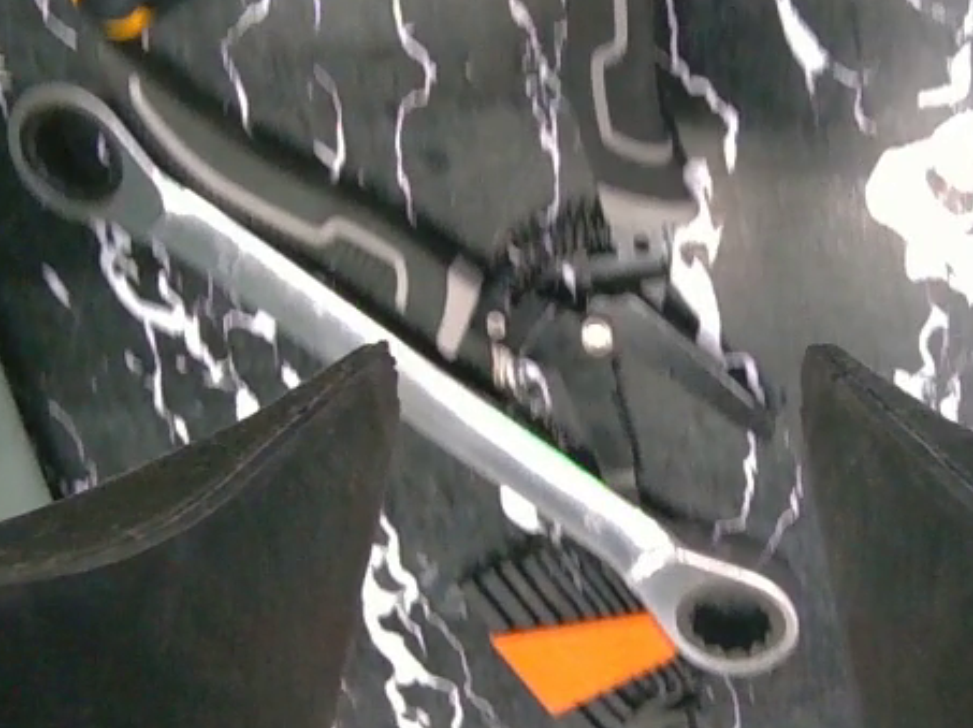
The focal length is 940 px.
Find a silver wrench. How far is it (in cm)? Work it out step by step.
Pixel: (696, 589)
Endpoints: (14, 109), (782, 660)
Apparent size = sqrt((782 - 14)^2 + (660 - 109)^2) = 945 px
Actual size ≈ 23.4 cm
Distance from the camera = focal length * actual size / apparent size = 940 * 23.4 / 945 = 23.3 cm
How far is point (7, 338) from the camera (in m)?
0.254
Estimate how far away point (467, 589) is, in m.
0.261
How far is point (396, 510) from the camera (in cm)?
26.0
